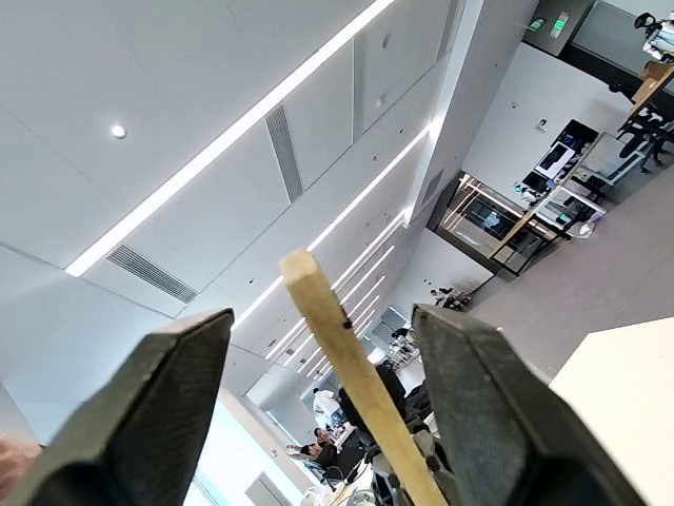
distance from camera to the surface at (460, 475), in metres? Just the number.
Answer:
0.080
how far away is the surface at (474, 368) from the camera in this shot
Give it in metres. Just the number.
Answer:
0.067
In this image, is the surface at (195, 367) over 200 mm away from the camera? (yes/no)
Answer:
no
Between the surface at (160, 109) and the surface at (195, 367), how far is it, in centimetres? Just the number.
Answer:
204.4
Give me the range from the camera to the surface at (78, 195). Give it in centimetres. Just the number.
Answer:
166.5
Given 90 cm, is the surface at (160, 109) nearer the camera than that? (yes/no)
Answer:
no
